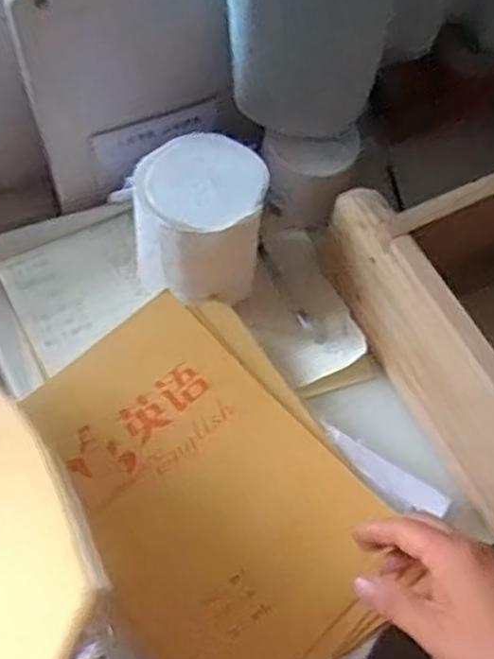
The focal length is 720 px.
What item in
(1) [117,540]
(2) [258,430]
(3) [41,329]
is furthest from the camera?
(3) [41,329]

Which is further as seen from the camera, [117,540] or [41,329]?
[41,329]

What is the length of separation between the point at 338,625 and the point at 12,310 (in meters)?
0.341

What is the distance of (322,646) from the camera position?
0.452 metres

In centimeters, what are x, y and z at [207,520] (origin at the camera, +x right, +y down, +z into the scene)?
(-2.7, 13.0, 47.8)

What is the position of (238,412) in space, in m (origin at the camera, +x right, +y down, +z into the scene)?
(-0.007, 0.060, 0.513)

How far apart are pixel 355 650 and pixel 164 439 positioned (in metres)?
0.189

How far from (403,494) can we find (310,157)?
0.286 m

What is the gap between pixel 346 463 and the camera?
0.510 m

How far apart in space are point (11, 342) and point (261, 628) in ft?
0.947

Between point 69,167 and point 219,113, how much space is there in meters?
0.128

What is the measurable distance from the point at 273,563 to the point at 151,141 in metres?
0.345

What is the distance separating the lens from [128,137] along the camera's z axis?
1.913 ft

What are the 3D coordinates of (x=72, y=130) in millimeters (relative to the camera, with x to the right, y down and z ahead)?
(-135, -153, 561)

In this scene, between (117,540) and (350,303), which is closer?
(117,540)

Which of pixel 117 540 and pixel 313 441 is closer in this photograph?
pixel 117 540

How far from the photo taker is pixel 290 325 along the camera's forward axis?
588 millimetres

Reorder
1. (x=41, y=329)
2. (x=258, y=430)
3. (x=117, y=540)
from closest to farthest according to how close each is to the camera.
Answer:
(x=117, y=540) < (x=258, y=430) < (x=41, y=329)

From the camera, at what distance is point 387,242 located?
50.1cm

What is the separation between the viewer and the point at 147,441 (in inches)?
19.54

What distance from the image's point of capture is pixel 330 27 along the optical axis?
595 millimetres

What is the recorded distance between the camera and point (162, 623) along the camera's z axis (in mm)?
444

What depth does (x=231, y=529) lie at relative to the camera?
0.476m
